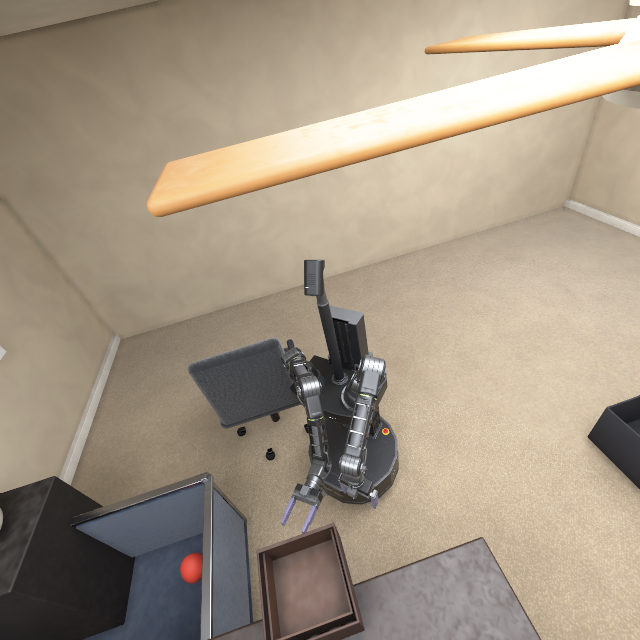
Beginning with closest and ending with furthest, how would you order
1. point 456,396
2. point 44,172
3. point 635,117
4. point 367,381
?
point 367,381
point 456,396
point 44,172
point 635,117

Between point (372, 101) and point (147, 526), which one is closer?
point (147, 526)

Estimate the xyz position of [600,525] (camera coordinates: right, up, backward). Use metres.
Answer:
(1.554, -1.138, -1.821)

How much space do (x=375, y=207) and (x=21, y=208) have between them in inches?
135.53

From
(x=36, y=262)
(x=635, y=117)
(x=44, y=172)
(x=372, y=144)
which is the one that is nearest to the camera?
(x=372, y=144)

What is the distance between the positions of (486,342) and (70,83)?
157.52 inches

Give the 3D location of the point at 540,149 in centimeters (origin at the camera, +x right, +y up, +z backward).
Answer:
(259.0, 200.3, -386.2)

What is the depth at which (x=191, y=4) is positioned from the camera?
96.70 inches

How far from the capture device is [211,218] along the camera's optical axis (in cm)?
341.7

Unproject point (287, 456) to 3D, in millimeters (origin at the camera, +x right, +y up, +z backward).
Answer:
(-244, -1024, -2466)

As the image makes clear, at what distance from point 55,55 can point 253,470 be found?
341.2 centimetres

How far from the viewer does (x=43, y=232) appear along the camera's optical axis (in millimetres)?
3117

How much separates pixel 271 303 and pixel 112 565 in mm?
2715

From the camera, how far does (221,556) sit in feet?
5.388

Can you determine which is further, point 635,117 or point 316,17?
point 635,117

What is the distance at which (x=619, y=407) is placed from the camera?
1991 mm

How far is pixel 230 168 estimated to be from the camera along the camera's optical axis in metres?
0.418

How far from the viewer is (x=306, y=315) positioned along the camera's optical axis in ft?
12.122

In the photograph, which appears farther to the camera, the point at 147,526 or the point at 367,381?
the point at 147,526

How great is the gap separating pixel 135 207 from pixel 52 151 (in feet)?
2.318

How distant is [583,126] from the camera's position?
382.1cm

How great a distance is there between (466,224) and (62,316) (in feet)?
15.307

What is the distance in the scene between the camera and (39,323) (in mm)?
2872
